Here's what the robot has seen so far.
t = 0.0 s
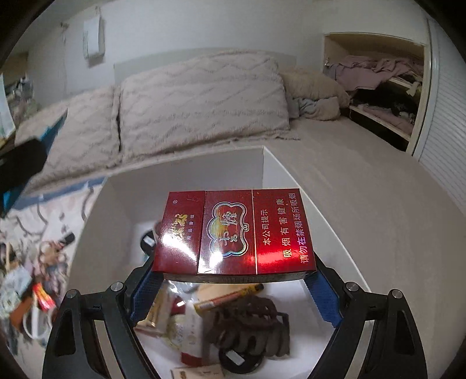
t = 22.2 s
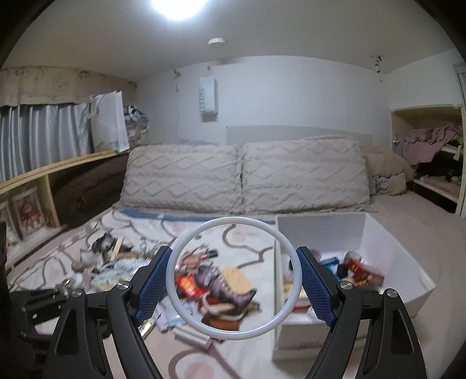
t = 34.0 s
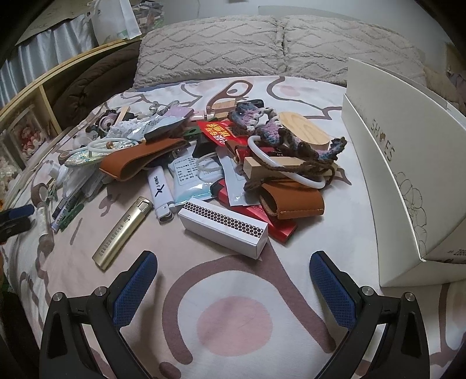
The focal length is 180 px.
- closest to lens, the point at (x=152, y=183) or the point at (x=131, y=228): The point at (x=131, y=228).
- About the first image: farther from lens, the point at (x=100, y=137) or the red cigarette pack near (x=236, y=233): The point at (x=100, y=137).
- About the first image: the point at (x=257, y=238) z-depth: 9.4 cm.
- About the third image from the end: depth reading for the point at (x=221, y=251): 9.1 cm.
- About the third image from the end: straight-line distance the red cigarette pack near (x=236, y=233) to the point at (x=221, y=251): 1.3 cm.
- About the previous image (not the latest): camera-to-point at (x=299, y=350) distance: 17.1 cm.
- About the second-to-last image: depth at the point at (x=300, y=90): 106.7 cm.
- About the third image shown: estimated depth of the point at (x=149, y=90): 46.3 cm.
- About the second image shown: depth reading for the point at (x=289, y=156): 83.9 cm.
